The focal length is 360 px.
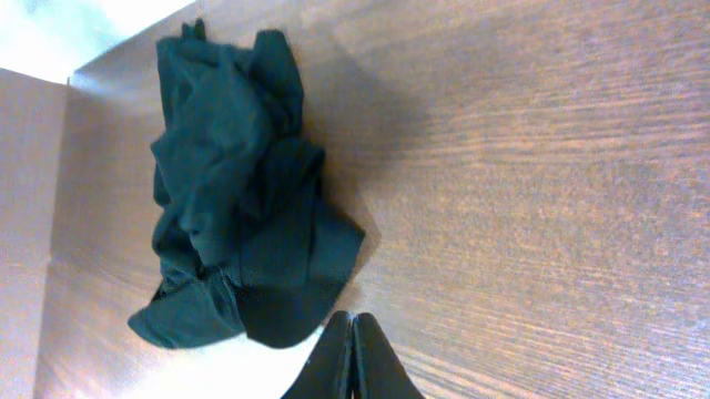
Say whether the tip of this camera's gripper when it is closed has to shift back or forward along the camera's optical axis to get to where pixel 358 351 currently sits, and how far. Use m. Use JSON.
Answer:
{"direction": "back", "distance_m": 0.023}

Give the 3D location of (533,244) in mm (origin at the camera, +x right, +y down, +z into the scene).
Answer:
(111, 28, 219)

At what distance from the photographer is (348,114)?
317mm

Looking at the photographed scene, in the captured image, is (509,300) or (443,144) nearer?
(509,300)

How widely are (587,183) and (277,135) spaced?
234 mm

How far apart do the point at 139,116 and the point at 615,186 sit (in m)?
0.639

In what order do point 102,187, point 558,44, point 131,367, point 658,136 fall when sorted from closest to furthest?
point 658,136, point 558,44, point 131,367, point 102,187

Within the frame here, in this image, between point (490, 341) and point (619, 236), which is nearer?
point (619, 236)

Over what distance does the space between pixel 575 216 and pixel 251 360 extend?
12.56 inches

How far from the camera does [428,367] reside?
251 millimetres

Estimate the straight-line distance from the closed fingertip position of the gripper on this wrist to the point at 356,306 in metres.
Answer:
0.205

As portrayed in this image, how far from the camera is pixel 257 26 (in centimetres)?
41.1

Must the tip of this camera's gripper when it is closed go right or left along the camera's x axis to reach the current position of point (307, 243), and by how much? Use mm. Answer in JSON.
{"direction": "left", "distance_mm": 37}

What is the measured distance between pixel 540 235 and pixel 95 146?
783mm

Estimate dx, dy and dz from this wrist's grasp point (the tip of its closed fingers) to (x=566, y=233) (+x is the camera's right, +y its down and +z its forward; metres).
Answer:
(0.125, -0.014, 0.114)

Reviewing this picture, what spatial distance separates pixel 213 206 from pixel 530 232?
21.7 centimetres

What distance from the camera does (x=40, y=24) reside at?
24.18 inches

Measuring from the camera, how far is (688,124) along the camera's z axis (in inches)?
7.13

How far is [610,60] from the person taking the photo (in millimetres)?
204

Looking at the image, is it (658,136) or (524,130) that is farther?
(524,130)

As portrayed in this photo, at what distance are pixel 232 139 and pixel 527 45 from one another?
0.238 meters

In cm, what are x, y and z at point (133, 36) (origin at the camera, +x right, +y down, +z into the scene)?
(-38.4, -28.6, 62.8)

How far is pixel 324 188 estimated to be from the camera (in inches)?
12.84

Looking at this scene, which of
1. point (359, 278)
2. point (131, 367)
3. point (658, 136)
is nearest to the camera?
point (658, 136)

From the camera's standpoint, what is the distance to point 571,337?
0.202 metres

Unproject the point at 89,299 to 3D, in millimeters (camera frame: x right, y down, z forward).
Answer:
(-471, 182, 640)

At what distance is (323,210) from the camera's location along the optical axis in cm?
30.5
